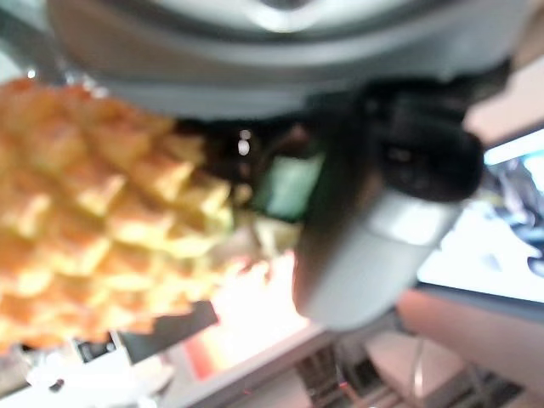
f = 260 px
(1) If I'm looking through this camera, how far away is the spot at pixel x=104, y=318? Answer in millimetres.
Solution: 92 millimetres
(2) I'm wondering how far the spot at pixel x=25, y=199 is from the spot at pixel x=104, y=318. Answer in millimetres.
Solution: 47 millimetres
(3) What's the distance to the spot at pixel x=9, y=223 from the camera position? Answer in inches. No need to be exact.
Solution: 3 inches
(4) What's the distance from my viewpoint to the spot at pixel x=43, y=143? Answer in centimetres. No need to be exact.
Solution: 7 centimetres
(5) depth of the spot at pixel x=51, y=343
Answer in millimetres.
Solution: 99 millimetres
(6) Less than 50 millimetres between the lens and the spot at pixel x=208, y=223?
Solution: no
